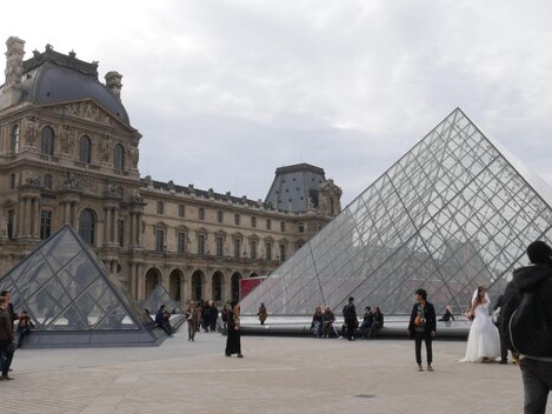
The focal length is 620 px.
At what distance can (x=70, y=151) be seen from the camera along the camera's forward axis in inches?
1921

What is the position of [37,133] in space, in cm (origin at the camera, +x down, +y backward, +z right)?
(-555, -4664, -1803)

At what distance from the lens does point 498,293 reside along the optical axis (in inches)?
653

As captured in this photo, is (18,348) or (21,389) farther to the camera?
(18,348)

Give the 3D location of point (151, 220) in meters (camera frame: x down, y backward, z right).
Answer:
(1.31, -59.77, -12.06)

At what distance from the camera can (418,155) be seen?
23.3 meters

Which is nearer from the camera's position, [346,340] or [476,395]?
[476,395]

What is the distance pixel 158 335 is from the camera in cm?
1723

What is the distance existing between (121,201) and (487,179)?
38027 millimetres

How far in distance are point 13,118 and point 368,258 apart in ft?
121

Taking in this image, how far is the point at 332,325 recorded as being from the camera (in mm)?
18111

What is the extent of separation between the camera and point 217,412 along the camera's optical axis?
19.4 ft

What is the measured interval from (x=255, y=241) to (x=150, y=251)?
17.5 meters

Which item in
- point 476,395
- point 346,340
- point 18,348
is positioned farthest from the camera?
point 346,340

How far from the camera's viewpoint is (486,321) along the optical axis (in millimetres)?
10878

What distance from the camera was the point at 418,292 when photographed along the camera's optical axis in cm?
967

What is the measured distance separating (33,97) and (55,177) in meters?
6.45

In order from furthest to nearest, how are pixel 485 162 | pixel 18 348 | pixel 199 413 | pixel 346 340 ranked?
pixel 485 162, pixel 346 340, pixel 18 348, pixel 199 413

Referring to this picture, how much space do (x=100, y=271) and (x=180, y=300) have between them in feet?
150

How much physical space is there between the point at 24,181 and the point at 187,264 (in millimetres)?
20068

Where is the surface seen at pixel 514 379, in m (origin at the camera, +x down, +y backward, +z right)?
(2.32, -8.31, 3.21)

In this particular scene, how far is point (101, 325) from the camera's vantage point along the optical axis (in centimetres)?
1518
